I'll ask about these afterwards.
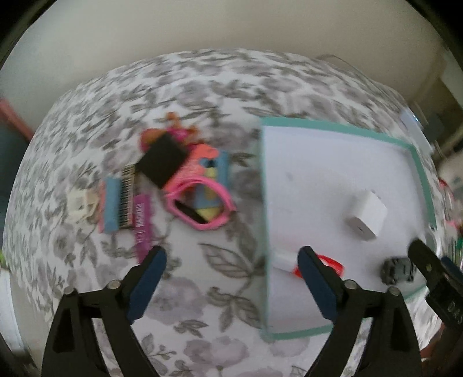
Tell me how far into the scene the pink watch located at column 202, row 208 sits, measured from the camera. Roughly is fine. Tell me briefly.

Approximately 7 inches.

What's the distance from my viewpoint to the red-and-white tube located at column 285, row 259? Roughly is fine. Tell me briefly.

It's about 6 inches away.

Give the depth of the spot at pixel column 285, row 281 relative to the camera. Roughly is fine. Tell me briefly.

Roughly 6 inches from the viewpoint.

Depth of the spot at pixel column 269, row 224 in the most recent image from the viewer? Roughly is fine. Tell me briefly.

I'd say 7 inches.

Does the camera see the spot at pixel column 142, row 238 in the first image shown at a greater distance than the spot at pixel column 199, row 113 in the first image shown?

no

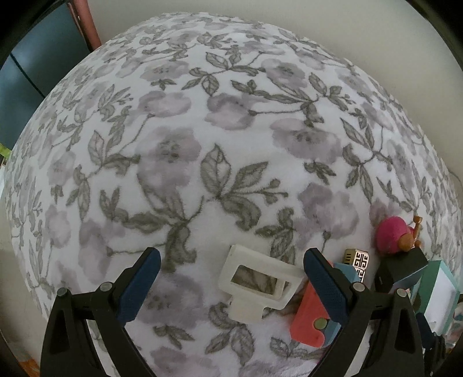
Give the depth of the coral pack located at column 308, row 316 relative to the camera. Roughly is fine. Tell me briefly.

It's roughly 4 inches from the lens.

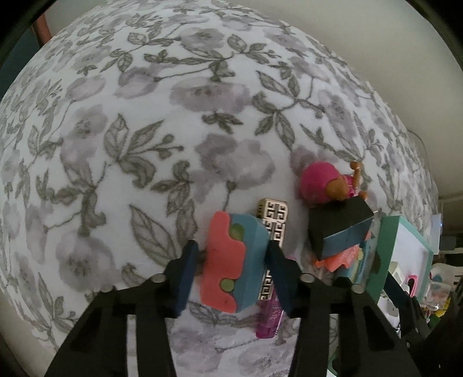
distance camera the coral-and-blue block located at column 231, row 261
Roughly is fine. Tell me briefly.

About 4 inches.

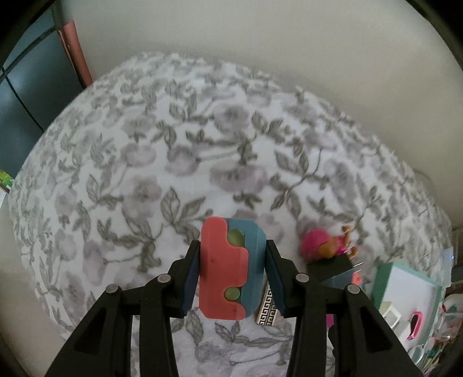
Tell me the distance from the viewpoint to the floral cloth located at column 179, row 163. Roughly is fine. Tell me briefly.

The depth is 9 inches.

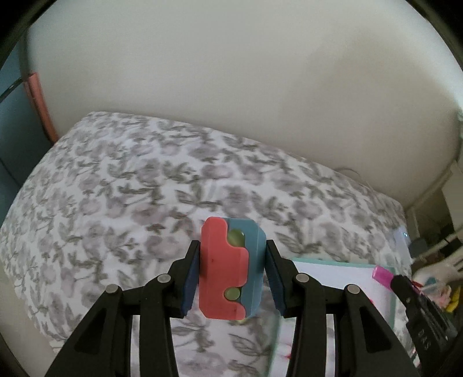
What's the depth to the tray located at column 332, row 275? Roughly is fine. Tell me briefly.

About 11 inches.

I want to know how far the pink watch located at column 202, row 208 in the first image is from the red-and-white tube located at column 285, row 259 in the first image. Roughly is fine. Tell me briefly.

About 4 inches apart.

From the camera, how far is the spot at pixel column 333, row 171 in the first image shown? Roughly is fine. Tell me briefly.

Looks like 8 inches.

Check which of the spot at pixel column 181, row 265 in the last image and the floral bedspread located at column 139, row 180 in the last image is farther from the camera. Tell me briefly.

The floral bedspread located at column 139, row 180 in the last image, it's more distant.

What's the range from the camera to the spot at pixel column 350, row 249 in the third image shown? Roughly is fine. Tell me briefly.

5 inches.

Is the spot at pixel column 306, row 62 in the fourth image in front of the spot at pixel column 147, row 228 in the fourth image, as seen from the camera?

no

